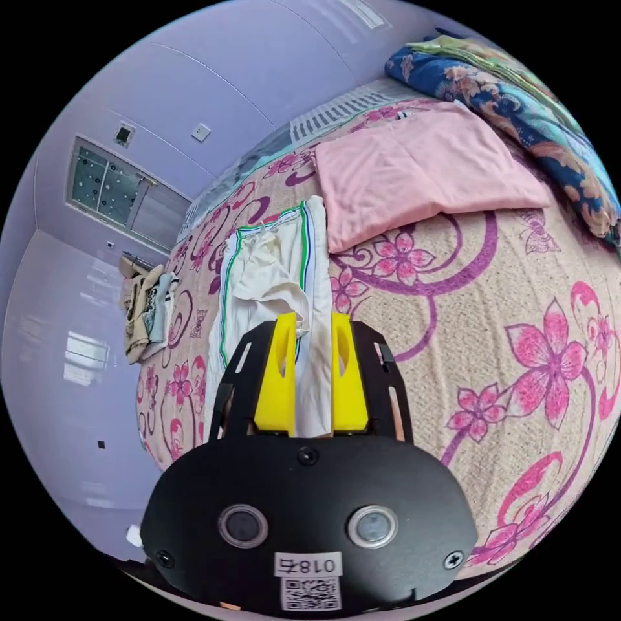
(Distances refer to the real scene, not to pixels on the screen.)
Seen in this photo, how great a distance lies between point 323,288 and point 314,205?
149mm

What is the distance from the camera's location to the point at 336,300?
8.73 inches

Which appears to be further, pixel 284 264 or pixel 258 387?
pixel 284 264

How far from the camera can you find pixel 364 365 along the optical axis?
81 millimetres

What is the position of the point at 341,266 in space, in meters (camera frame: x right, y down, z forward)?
(0.039, -0.066, 0.230)

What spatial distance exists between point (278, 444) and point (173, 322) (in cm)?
66.3

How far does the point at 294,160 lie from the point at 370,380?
608mm

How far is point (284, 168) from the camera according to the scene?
1.419 feet

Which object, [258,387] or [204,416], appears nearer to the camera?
[258,387]

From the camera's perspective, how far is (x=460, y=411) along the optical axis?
0.12 metres

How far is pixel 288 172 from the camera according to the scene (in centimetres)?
40.8

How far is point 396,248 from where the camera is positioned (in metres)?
0.20

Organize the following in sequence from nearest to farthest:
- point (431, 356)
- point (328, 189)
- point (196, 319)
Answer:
point (431, 356) < point (328, 189) < point (196, 319)

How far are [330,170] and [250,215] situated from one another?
0.777 feet

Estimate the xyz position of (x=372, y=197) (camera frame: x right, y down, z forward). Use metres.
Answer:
(0.084, -0.161, 0.209)

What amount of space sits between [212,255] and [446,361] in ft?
1.88

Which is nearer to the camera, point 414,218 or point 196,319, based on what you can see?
point 414,218

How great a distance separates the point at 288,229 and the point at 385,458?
1.075 ft

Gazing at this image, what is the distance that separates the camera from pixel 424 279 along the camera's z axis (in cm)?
17.6

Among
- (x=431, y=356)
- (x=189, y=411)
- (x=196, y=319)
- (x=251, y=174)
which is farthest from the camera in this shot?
(x=251, y=174)

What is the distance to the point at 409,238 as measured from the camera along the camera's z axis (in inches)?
7.51

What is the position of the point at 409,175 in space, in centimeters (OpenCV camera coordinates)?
(13.1, -18.6, 17.7)

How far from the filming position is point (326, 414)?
188mm
